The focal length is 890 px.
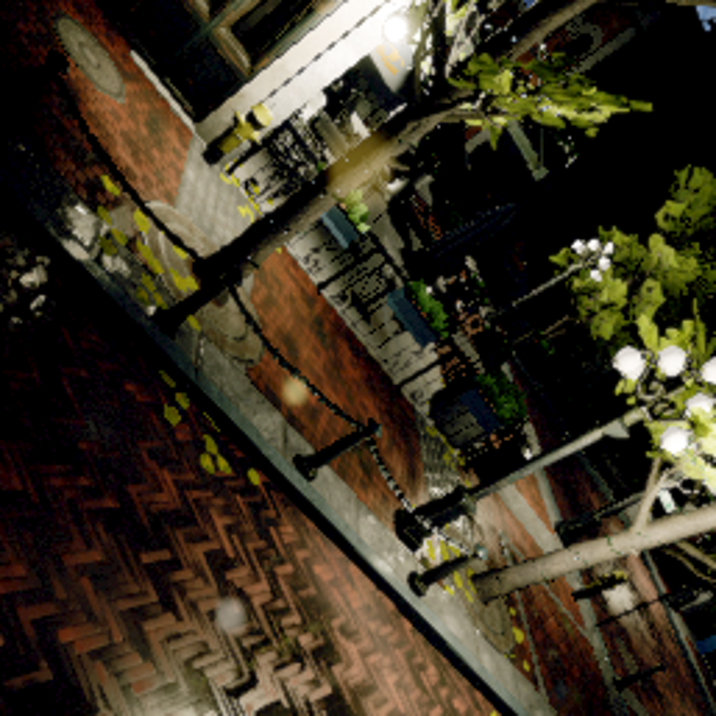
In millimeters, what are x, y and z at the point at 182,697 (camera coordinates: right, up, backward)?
(-1098, -2132, -5259)

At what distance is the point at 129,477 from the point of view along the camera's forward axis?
6.12 meters

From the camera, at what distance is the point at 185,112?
37.4 feet

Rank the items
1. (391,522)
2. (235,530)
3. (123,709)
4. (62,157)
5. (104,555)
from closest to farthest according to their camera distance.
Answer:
(123,709) → (104,555) → (235,530) → (62,157) → (391,522)

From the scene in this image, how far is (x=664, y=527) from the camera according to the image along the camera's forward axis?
10.4 m

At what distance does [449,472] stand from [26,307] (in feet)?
27.4

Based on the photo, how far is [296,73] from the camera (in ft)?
36.4

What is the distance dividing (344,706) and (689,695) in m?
19.4

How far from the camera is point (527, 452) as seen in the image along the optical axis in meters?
14.4

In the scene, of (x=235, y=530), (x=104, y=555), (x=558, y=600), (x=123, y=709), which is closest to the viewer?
(x=123, y=709)

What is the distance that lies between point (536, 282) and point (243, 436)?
28.0 metres

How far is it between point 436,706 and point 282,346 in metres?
4.16

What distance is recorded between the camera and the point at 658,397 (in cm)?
930

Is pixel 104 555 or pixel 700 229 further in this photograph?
pixel 700 229

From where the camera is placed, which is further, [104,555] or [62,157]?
[62,157]

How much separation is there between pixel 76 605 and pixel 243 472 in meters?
2.94

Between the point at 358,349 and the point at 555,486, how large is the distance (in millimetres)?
11118

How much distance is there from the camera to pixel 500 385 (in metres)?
14.1

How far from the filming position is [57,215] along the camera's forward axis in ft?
23.0

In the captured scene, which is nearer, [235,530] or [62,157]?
[235,530]

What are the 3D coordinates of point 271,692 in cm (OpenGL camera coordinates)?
(-63, -244, -617)

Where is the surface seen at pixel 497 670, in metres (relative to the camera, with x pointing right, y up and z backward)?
(1.64, -3.74, -10.39)

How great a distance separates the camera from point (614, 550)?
1061 centimetres
